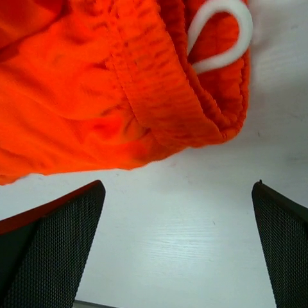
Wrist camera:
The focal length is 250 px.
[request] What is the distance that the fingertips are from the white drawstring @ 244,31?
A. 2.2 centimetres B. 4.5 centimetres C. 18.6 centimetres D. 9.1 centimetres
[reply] D.
